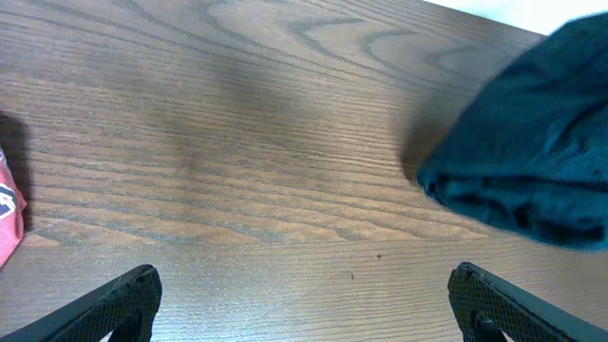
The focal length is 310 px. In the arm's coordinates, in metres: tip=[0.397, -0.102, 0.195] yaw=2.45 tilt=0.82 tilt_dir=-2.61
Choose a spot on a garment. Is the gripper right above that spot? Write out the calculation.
Garment: pixel (514, 170)
Going straight down, the gripper lands at: (226, 270)
Gap right in the picture ~ 0.203 m
Gap up in the picture ~ 0.080 m
Picture right, in the arm's axes = (cos(yaw), sin(yaw)) = (cos(2.45), sin(2.45)) = (-0.770, 0.638)
Picture up, in the arm's axes = (-sin(yaw), cos(yaw)) = (-0.638, -0.770)
Move = gap right * picture right + gap up * picture up = 0.203 * (-0.770, 0.638) + 0.080 * (-0.638, -0.770) = (-0.207, 0.068) m
Target = tip + move = (0.397, -0.102) + (-0.207, 0.068) = (0.190, -0.034) m
Length of the move = sqrt((-0.207)**2 + 0.068**2) = 0.218 m
Lined up (within 0.02 m)? 0.218 >= 0.02, so no
